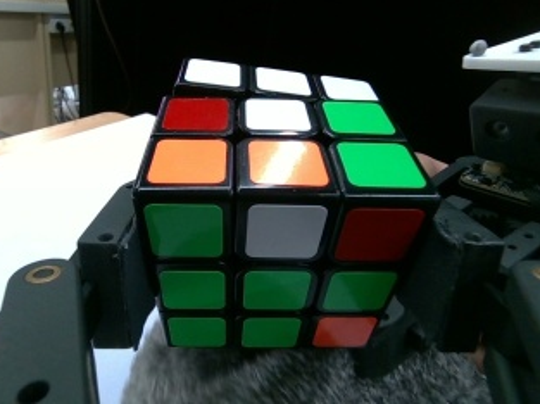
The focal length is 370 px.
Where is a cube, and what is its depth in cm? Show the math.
Location: (276, 223)
Edges: (135, 201), (435, 208)
Apparent size = √((435 − 135)² + (208 − 201)²) = 300 px
True size ≈ 6.2 cm
Depth = focal length × true size ÷ apparent size = 370 × 6.2 ÷ 300 = 7.6 cm
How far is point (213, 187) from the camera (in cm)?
7.7
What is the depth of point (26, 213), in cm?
34.2
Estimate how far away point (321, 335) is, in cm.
10.3
